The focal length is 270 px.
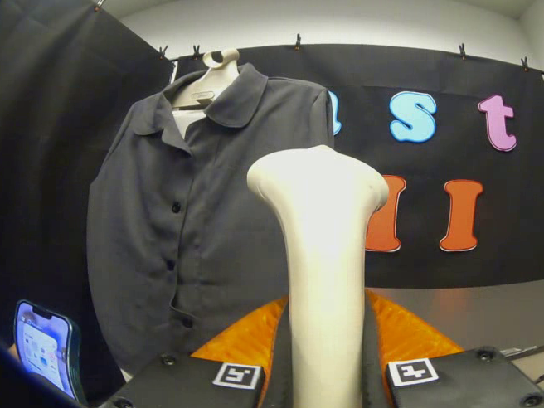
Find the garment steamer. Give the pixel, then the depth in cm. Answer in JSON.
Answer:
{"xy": [321, 272], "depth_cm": 11.9}

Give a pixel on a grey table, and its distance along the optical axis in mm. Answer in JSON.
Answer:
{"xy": [537, 313], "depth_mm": 264}

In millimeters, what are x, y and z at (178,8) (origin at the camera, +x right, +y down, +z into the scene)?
(-1233, -2420, 2161)

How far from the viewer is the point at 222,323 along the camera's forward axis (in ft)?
1.14

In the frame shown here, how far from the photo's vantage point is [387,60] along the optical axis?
3.291 feet

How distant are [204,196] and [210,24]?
2542mm

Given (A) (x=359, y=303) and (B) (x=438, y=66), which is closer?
(A) (x=359, y=303)

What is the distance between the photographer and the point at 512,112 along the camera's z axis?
804mm

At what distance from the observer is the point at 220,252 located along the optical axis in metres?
0.37

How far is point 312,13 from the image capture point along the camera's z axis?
1.76 m

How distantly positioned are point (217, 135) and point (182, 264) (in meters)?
0.23

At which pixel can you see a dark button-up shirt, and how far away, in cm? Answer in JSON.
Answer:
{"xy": [196, 222], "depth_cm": 38.9}

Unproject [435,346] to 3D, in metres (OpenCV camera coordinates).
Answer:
(0.057, 0.064, 0.075)

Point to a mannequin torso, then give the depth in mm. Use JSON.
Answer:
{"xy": [208, 86], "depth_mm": 457}

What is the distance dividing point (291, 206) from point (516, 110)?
136.3 centimetres

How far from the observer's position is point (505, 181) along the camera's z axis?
813 mm

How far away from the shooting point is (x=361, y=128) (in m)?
1.00

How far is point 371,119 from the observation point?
0.99 metres

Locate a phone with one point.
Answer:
(42, 347)

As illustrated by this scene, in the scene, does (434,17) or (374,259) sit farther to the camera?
(434,17)

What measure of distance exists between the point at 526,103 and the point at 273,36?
1.90 metres

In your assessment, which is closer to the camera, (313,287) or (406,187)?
(313,287)
